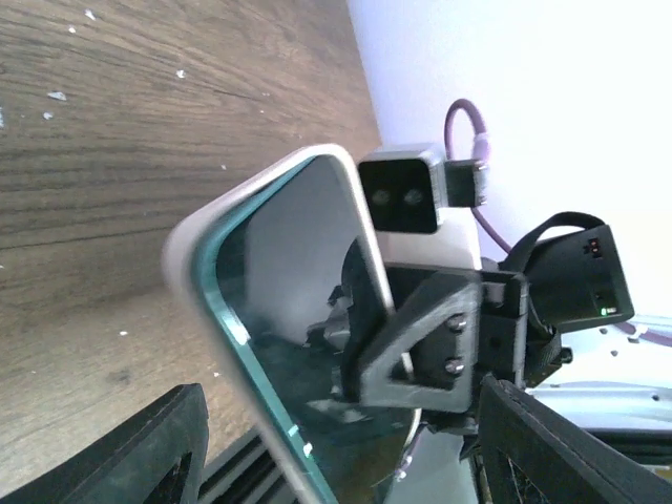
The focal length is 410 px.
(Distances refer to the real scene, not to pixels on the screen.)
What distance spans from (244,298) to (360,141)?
59.4cm

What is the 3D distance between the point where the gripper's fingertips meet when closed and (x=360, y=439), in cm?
7.8

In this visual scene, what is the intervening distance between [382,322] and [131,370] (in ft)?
0.60

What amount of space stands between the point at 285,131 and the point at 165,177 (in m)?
0.20

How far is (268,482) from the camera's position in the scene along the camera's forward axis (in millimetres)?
351

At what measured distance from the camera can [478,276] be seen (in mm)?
192

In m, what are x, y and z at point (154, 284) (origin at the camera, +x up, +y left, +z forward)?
(-0.020, 0.133, 0.293)

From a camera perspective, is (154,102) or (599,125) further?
(599,125)

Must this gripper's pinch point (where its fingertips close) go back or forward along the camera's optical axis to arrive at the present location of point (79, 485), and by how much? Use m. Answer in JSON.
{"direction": "back", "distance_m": 0.040}

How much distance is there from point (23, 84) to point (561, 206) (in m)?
0.72

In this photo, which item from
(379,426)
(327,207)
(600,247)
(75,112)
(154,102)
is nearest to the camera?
(327,207)

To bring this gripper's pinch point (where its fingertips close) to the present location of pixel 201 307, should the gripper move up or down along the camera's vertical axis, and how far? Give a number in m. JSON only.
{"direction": "up", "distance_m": 0.022}

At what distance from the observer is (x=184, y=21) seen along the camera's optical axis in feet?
1.21

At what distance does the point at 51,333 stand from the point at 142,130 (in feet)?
0.52

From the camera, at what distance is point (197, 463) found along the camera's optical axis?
9.3 cm

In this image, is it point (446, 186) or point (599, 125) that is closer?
point (446, 186)

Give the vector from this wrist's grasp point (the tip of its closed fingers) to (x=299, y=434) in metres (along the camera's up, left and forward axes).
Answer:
(-0.024, 0.014, 0.039)

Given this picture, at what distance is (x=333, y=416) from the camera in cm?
14.9

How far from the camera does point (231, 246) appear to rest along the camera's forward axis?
10.8 cm

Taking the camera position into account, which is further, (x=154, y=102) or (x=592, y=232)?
(x=154, y=102)

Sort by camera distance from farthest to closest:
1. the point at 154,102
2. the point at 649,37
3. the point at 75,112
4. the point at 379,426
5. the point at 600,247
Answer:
the point at 649,37 → the point at 154,102 → the point at 75,112 → the point at 600,247 → the point at 379,426

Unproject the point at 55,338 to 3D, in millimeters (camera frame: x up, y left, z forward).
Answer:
(-47, 161, 230)

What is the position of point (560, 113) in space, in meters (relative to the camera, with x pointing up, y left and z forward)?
(0.234, -0.363, 0.673)

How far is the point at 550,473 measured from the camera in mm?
65

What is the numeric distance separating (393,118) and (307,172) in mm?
713

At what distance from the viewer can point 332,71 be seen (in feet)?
2.06

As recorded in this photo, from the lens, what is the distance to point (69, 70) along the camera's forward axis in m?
0.27
